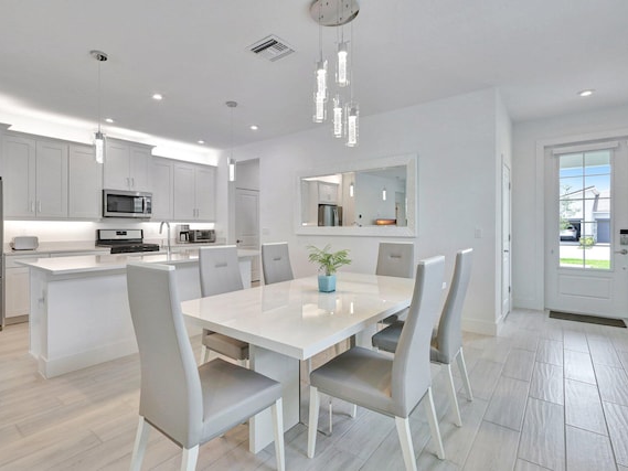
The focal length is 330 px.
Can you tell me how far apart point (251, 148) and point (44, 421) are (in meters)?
4.79

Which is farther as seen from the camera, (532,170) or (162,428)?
(532,170)

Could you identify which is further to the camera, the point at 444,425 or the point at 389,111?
the point at 389,111

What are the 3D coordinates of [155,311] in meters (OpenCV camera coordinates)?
(-0.59, 0.28, 1.20)

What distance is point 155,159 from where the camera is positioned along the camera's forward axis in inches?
217

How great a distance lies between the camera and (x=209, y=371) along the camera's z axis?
1.60 m

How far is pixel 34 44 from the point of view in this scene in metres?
2.52

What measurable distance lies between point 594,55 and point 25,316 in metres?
6.58

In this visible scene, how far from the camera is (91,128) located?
15.7ft

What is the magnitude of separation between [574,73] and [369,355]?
3.43 meters

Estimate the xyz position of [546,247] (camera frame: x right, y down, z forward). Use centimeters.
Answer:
(322, 17, 477)

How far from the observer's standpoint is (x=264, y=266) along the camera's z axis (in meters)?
2.96

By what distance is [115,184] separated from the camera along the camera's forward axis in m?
4.93

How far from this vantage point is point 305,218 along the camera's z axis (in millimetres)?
5163

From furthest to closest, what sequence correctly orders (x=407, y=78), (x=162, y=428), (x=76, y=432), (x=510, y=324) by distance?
(x=510, y=324) → (x=407, y=78) → (x=76, y=432) → (x=162, y=428)

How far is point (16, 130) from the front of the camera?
4168 millimetres

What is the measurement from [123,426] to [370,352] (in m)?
1.53

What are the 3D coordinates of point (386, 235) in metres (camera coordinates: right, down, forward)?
(0.93, 0.00, 4.32)

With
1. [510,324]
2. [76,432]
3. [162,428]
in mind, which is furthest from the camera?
[510,324]

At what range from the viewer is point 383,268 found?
328 centimetres

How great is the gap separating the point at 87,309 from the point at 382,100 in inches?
144

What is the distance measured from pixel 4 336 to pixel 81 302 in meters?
1.75
